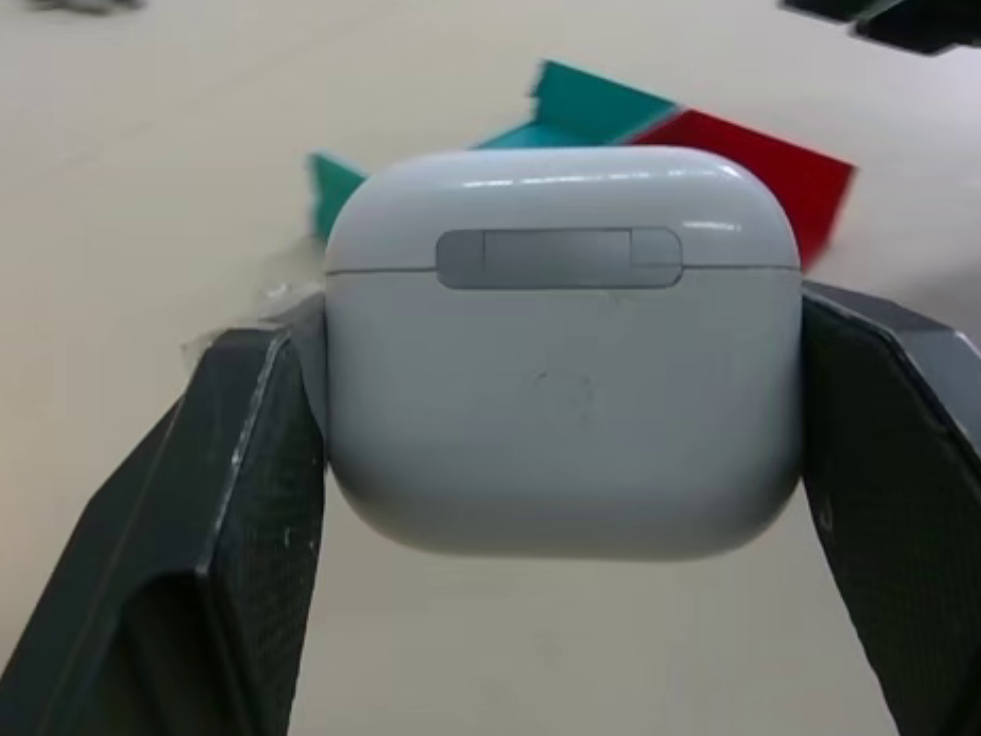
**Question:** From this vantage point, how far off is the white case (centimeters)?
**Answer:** 8.7 cm

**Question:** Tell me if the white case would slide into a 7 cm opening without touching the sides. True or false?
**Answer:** true

